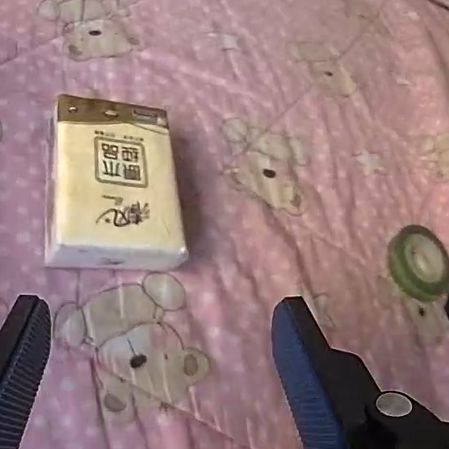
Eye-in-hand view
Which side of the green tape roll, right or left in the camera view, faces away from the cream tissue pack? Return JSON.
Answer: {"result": "right"}
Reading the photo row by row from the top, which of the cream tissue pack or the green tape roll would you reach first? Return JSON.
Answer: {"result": "the cream tissue pack"}
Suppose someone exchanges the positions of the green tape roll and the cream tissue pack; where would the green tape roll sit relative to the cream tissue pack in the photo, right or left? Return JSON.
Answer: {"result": "left"}
